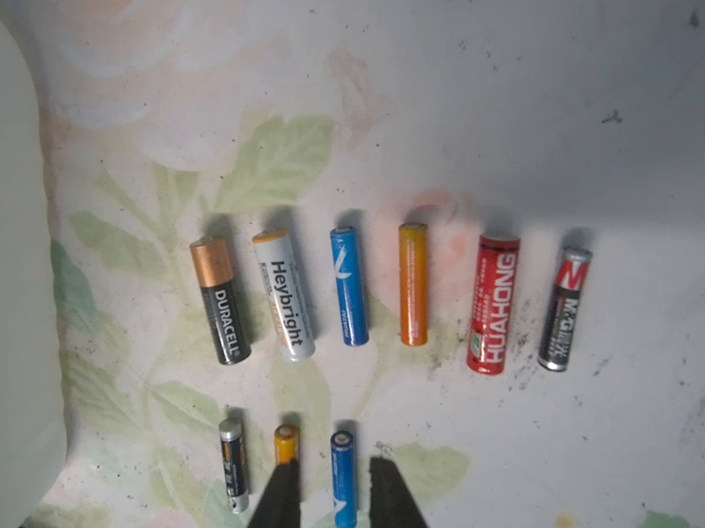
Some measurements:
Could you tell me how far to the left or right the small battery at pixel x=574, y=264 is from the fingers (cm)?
8.5 centimetres to the right, approximately.
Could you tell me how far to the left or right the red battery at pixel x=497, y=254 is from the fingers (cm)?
5.9 centimetres to the right, approximately.
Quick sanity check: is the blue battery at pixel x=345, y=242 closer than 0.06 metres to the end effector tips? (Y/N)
N
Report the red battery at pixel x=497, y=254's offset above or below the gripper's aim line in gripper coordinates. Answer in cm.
The gripper's vertical error to the red battery at pixel x=497, y=254, expressed in its own frame, is 2.3 centimetres up.
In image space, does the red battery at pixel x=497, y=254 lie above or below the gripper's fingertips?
The red battery at pixel x=497, y=254 appears above the gripper's fingertips in the image.
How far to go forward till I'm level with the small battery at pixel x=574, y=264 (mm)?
The small battery at pixel x=574, y=264 is 59 millimetres ahead.
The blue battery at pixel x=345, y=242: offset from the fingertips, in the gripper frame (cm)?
Move the gripper 0.8 centimetres to the right, 2.2 centimetres up and 7.1 centimetres forward.
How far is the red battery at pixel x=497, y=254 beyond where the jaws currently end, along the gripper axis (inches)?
2.4 inches.
